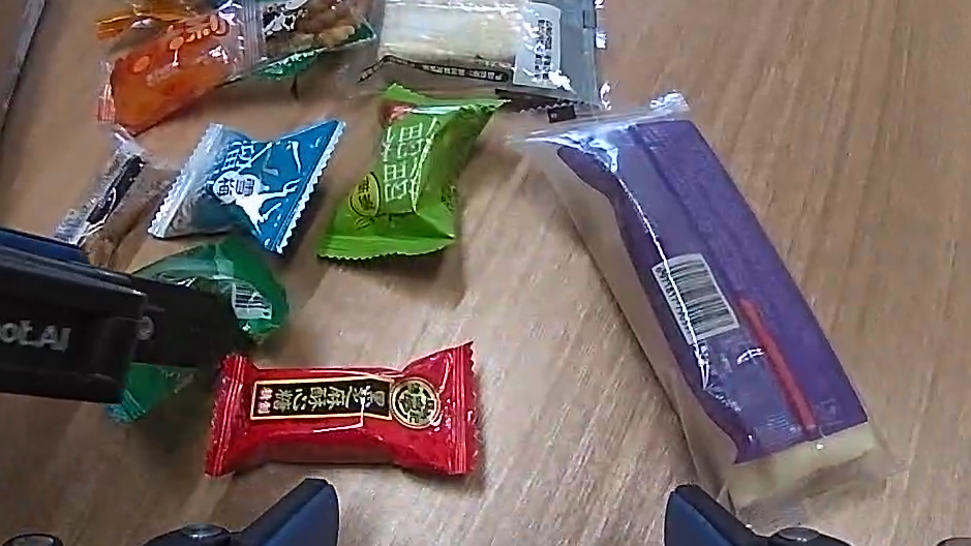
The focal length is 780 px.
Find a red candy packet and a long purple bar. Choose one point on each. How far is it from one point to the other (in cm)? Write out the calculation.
Red candy packet: at (346, 420), depth ≈ 19.2 cm
Long purple bar: at (717, 291), depth ≈ 18.7 cm
Offset in the image plane ≈ 9.8 cm
Depth offset = 19.2 − 18.7 = 0.5 cm
Distance = √(offset in the image plane² + depth offset²) = √(9.8² + 0.5²) = 9.8 cm
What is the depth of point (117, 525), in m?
0.20
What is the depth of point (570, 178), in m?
0.21
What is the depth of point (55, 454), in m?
0.21
